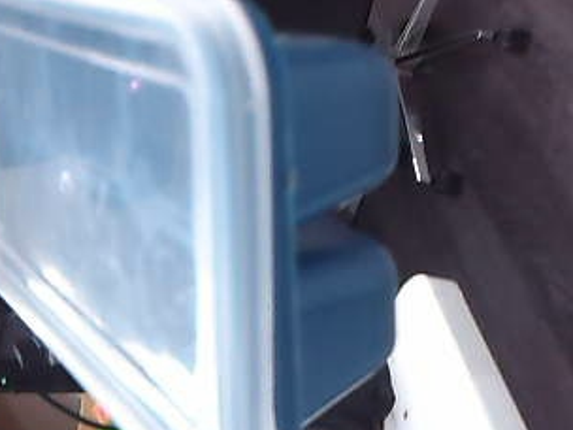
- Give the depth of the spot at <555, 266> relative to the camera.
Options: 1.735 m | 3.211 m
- 1.735 m
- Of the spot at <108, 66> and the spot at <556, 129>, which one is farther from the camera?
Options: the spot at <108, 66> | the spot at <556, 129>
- the spot at <556, 129>
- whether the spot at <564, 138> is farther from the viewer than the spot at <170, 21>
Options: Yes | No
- Yes
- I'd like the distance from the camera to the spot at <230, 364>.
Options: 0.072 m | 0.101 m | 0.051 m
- 0.101 m
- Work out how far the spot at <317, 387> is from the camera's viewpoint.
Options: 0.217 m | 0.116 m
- 0.116 m
